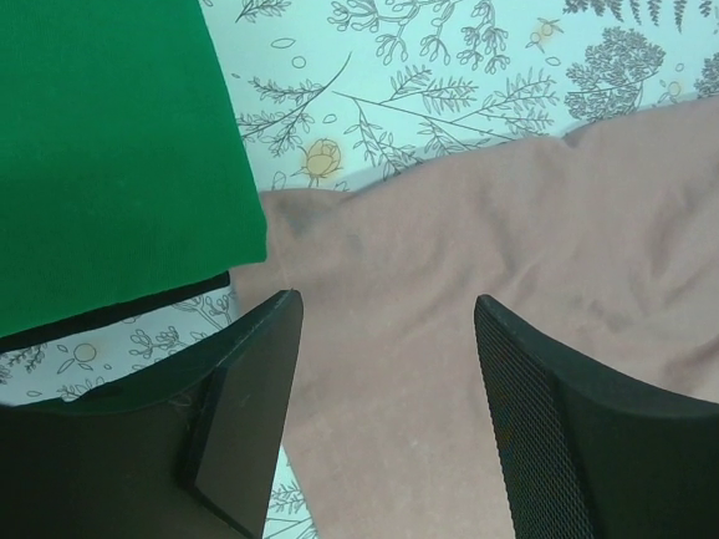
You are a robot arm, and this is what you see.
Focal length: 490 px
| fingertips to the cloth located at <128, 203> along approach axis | 0.028 metres. |
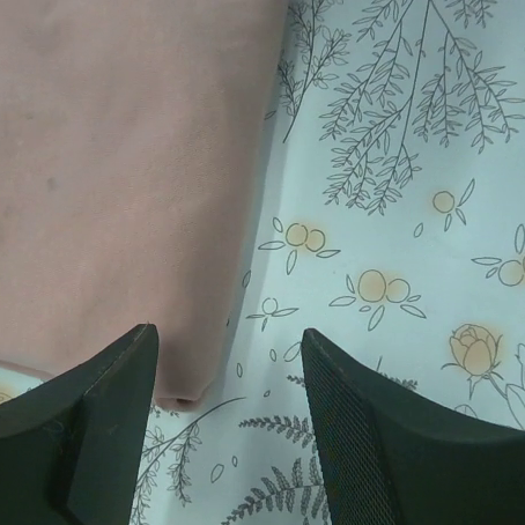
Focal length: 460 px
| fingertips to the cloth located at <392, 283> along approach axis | 0.032 metres. |
